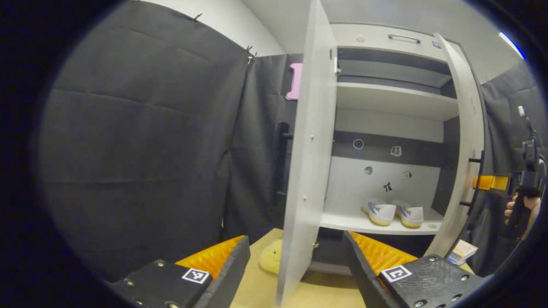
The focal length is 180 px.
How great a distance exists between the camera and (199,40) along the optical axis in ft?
2.642

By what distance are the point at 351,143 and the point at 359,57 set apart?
392mm

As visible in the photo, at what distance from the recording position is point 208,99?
3.247 ft

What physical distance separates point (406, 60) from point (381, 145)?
40.1cm

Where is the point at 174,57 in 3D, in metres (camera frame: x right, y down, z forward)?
(-0.587, -0.606, 0.708)

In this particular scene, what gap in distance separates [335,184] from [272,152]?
1.719 ft

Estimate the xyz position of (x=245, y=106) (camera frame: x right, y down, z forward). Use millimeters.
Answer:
(-209, -384, 1193)

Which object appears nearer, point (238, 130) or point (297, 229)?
point (297, 229)

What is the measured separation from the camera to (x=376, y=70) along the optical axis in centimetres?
51.6

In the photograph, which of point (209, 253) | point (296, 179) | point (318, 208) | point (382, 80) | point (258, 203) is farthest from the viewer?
point (258, 203)

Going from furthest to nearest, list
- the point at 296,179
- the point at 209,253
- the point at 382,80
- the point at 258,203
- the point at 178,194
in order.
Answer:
1. the point at 258,203
2. the point at 178,194
3. the point at 382,80
4. the point at 296,179
5. the point at 209,253

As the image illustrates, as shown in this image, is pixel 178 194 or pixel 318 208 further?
pixel 178 194

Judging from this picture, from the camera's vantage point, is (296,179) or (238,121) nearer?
(296,179)

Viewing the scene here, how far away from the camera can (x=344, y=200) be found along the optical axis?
0.671 m

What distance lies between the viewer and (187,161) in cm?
90.1

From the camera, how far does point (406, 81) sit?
50.8 centimetres

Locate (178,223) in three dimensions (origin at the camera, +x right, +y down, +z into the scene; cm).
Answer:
(-57.3, 45.7, 82.1)

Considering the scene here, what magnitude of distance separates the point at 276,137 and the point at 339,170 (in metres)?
0.534

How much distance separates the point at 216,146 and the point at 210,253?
1.040 meters

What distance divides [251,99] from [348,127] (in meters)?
0.777

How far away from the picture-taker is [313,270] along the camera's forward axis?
49.3 centimetres

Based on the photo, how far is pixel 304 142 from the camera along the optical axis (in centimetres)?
21.2

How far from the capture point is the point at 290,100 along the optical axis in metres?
1.081
